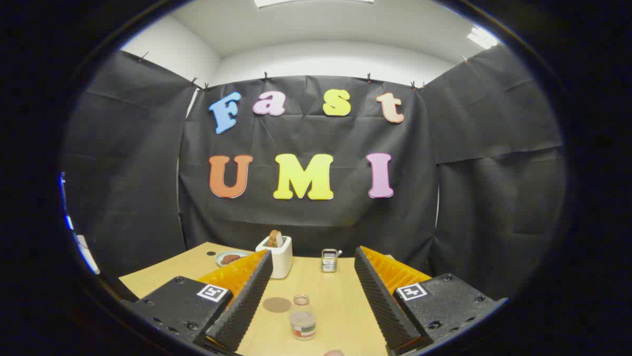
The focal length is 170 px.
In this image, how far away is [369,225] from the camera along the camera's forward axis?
0.946m

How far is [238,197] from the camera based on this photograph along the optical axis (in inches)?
39.41

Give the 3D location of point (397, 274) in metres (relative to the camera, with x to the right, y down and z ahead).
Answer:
(0.055, 0.073, 0.089)

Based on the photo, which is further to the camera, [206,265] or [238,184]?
[238,184]

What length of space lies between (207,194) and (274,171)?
1.705ft

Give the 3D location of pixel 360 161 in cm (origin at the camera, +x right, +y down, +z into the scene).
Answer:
(26.5, -11.3, 100.4)

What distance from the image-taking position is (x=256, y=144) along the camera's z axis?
3.455ft

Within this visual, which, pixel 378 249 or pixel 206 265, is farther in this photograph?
pixel 378 249

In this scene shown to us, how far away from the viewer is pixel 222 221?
38.40 inches

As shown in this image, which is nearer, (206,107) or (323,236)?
(323,236)

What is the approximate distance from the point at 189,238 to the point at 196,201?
370 millimetres

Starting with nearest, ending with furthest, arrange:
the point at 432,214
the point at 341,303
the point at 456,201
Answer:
the point at 341,303 → the point at 456,201 → the point at 432,214

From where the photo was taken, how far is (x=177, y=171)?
1028 millimetres

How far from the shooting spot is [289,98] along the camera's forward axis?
1.103 meters

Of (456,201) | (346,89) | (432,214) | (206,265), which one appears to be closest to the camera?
(206,265)

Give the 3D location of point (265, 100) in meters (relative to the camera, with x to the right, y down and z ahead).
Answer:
(-0.366, -0.647, 1.108)

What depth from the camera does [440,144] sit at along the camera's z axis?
917mm

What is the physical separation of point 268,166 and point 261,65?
1.253 meters

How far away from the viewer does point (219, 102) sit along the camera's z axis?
1.131 m

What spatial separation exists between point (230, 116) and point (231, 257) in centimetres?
109.6

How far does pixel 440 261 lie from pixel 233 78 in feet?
7.844

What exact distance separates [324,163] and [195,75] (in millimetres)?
1612

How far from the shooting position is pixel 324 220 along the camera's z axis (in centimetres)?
94.3
